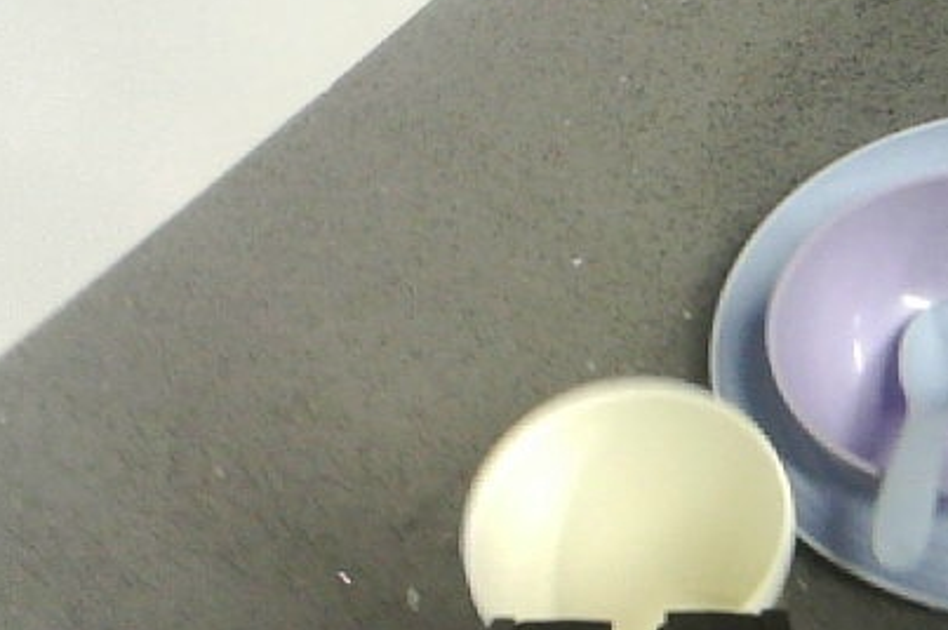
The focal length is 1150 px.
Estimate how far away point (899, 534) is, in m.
0.341
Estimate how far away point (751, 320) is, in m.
0.450
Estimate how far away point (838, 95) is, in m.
0.541
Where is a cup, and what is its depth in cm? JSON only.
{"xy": [629, 504], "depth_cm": 34.6}
